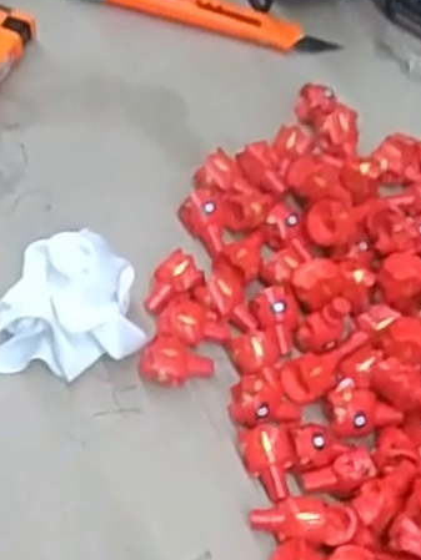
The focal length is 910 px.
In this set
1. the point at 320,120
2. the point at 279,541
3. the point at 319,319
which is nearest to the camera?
the point at 279,541

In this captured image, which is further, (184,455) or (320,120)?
(320,120)

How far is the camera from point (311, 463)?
316mm

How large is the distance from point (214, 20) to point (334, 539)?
0.785 ft

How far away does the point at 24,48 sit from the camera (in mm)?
393

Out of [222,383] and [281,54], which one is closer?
[222,383]

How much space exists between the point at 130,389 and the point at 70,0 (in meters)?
0.191

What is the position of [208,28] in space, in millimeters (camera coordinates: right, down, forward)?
(-1, -115, 421)

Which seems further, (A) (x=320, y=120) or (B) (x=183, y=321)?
(A) (x=320, y=120)

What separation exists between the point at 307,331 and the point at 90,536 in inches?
4.26

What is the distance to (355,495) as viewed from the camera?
30.7 centimetres

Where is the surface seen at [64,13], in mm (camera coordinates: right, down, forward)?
(-66, -121, 411)

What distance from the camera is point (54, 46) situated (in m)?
0.402

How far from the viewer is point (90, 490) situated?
311mm

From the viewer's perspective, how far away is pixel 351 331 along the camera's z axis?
13.68 inches

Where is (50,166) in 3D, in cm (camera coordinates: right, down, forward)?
(-6.5, -4.6, 36.8)

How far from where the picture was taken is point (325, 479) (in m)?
0.315

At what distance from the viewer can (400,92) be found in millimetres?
418

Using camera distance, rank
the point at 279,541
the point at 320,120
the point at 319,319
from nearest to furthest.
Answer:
the point at 279,541 → the point at 319,319 → the point at 320,120

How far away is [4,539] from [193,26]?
0.801 feet

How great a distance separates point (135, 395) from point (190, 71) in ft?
0.511

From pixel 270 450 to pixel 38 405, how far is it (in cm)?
8.3

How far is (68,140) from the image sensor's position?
0.375 meters
